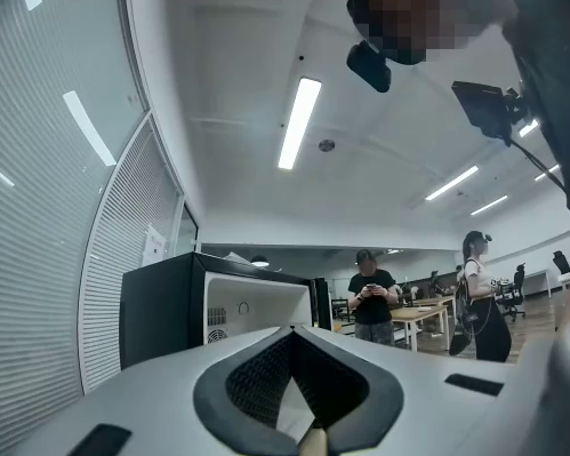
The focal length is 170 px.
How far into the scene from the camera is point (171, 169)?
1.519 m

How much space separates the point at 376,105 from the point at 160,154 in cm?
290.5

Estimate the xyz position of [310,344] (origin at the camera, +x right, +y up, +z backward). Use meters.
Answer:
(0.013, -0.063, -0.081)

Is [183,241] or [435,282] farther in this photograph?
[435,282]

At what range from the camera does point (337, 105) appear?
7.483 feet

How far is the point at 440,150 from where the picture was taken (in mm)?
2712

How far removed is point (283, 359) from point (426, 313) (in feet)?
9.806

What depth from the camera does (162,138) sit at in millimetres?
1205

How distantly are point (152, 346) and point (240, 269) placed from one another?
0.608 feet

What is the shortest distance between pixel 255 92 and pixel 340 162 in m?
1.981

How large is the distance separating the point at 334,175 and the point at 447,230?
15.332 ft

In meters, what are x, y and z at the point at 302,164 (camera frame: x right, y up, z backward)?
(0.319, 1.221, -3.208)

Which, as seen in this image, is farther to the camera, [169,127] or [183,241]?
[183,241]

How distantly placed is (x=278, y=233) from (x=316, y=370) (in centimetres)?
307.6

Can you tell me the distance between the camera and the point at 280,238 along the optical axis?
3120 millimetres

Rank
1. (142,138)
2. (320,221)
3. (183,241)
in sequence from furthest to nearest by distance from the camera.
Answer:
(320,221) → (183,241) → (142,138)

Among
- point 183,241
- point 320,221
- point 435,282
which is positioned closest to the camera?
point 183,241

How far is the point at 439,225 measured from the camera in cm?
448.0

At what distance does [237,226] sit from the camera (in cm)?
301.6

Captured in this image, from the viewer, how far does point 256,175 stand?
3.304 m

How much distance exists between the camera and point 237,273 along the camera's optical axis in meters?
0.257

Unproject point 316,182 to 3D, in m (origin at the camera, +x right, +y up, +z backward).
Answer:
(0.668, 0.971, -3.584)
